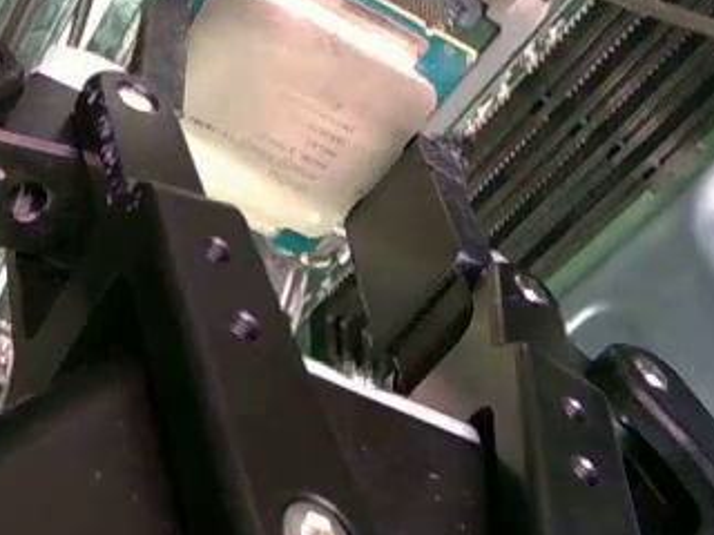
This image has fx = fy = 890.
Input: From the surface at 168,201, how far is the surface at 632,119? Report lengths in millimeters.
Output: about 121 mm
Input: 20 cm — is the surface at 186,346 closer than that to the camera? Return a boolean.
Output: true
